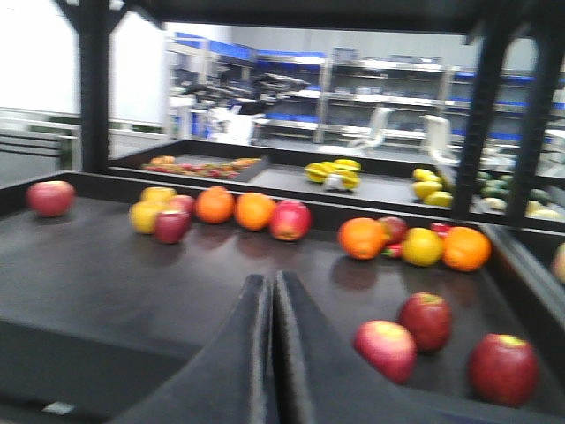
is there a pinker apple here yep
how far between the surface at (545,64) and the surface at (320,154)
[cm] The distance is about 100.1 centimeters.
